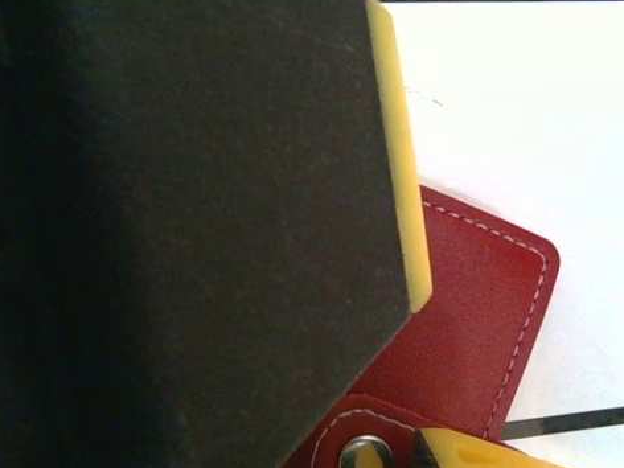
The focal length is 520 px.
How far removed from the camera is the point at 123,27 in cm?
3.6

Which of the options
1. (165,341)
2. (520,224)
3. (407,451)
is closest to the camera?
(165,341)

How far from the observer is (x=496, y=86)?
0.12 m

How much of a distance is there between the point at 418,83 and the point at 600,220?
5.3cm

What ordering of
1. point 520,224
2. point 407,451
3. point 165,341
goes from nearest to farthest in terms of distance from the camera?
point 165,341 < point 407,451 < point 520,224

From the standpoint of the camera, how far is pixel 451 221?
0.10 m

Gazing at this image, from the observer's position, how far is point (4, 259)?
36 millimetres

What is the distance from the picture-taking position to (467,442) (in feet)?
0.26

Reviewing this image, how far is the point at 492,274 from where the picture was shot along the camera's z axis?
10.3cm

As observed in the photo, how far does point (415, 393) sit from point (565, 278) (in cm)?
4.6

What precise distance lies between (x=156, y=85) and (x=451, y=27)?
0.10m

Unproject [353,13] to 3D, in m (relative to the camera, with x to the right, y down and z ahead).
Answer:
(0.004, -0.022, 0.054)

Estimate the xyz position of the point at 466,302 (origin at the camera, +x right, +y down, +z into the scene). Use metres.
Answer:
(0.031, 0.014, 0.102)

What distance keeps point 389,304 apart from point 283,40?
2.8 centimetres

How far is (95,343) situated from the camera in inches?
1.47

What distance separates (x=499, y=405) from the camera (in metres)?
0.10

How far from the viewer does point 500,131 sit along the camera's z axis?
0.12 meters

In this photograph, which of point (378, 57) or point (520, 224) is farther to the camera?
point (520, 224)

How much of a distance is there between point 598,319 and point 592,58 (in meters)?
0.06

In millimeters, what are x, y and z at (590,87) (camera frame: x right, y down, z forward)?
(66, -35, 123)

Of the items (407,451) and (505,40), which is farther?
(505,40)

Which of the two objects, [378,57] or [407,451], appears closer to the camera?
[378,57]
